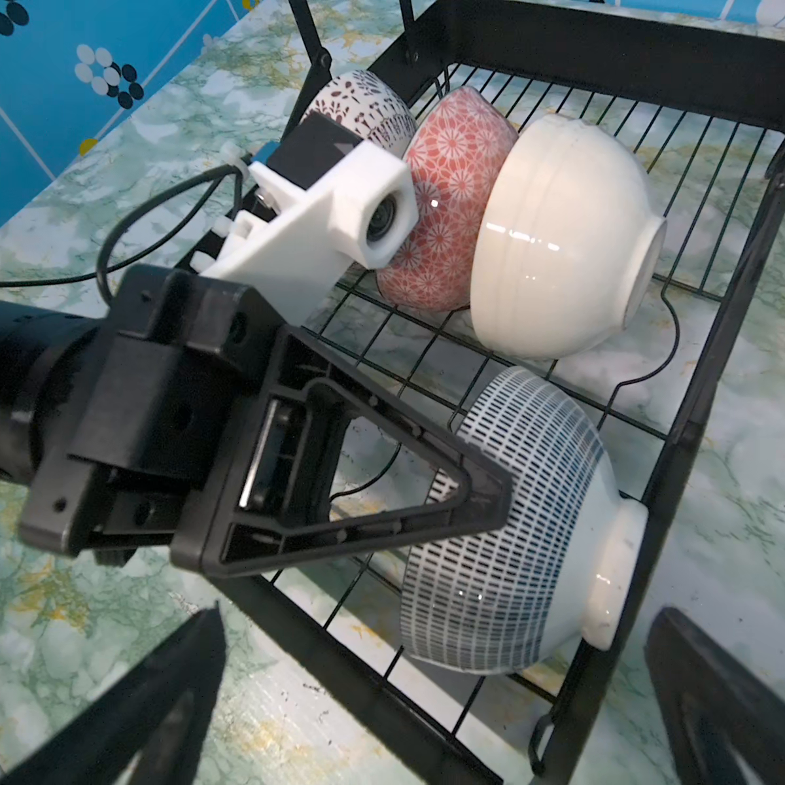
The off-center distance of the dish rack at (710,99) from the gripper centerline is 0.201 meters to the right.
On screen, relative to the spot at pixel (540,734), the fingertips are higher.
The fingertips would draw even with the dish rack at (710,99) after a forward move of 0.303 meters.
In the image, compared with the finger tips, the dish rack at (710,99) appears higher.
